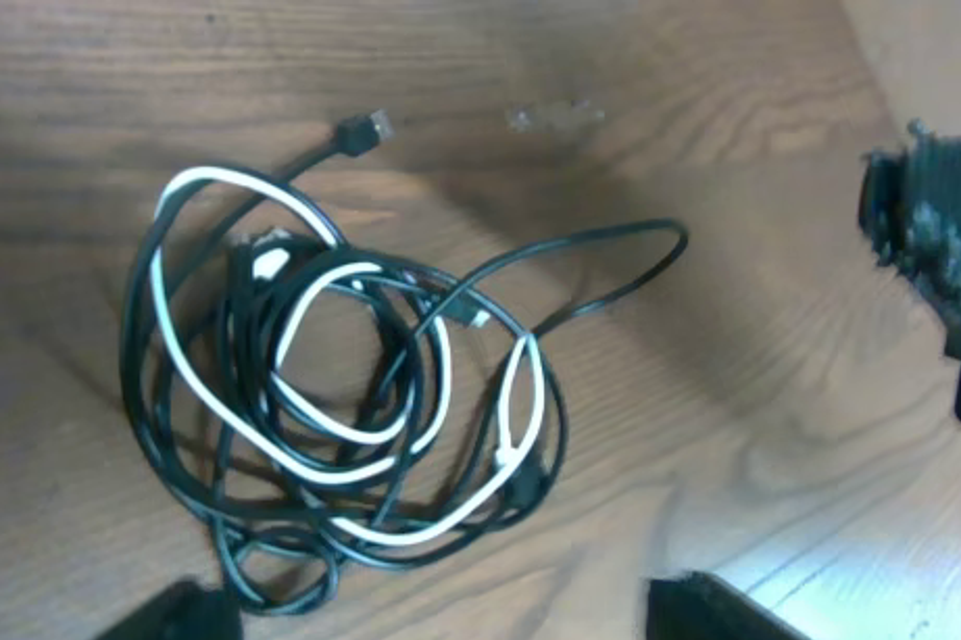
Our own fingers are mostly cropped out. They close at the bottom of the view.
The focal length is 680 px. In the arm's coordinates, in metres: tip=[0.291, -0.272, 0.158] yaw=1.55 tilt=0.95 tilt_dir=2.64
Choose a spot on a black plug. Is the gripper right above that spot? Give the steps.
Black plug: pixel (361, 132)
Where the gripper would land: (172, 616)
Offset right in the image ≈ 0.055 m
Offset up in the image ≈ 0.218 m
Image right, in the arm's axes = (cos(yaw), sin(yaw)) = (cos(1.55), sin(1.55)) = (0.021, 1.000)
Image up, in the arm's axes = (-sin(yaw), cos(yaw)) = (-1.000, 0.021)
Move = offset right · image right + offset up · image up = 0.055 · (0.021, 1.000) + 0.218 · (-1.000, 0.021) = (-0.217, 0.060) m
Target = tip + move = (0.291, -0.272) + (-0.217, 0.060) = (0.074, -0.212) m
Length of the move = √((-0.217)² + 0.060²) = 0.225 m
Lined up (within 0.02 m)? 0.225 ≥ 0.02, so no
